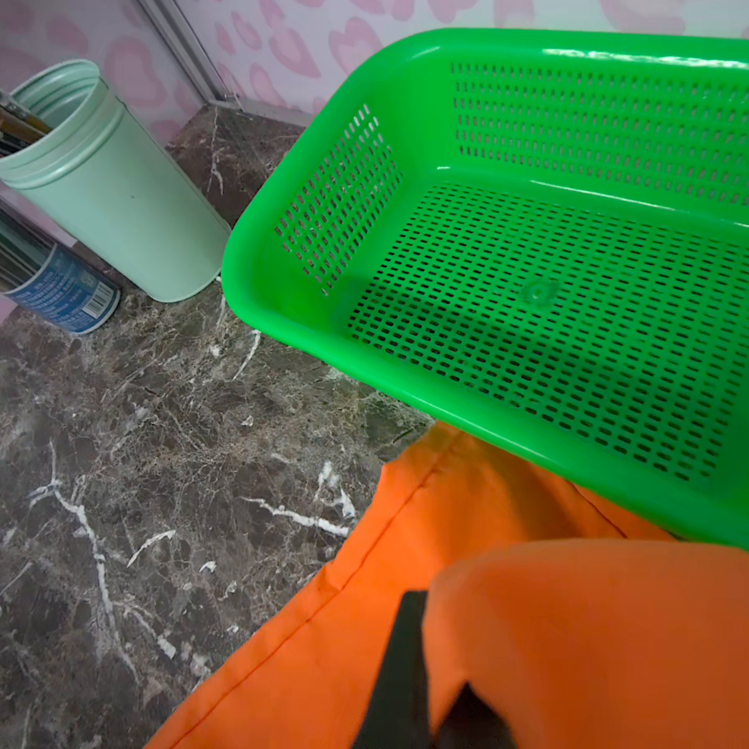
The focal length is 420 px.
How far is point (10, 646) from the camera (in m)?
0.312
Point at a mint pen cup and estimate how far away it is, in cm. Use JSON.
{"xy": [97, 175], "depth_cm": 31.3}
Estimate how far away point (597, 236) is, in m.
0.328
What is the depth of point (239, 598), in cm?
28.6
